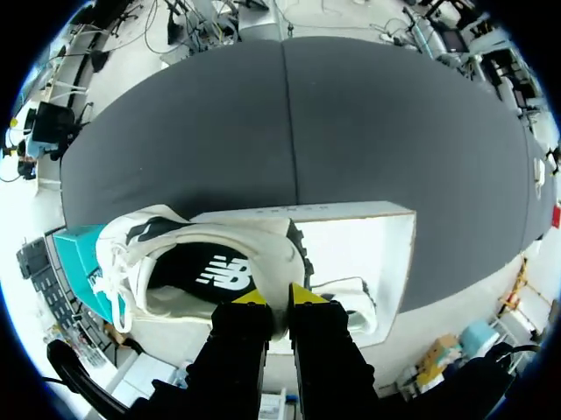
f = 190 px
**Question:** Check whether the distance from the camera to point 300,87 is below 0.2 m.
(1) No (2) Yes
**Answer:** 1

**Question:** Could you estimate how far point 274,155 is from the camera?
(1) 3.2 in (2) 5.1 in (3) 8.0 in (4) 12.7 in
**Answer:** 4

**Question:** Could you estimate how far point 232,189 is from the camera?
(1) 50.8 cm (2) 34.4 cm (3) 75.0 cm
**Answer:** 2

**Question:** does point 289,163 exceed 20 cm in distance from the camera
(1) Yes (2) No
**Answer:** 1

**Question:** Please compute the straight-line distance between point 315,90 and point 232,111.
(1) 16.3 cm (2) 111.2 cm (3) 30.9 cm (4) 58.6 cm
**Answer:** 1

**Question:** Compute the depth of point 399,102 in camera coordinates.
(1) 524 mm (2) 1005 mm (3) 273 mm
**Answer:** 3

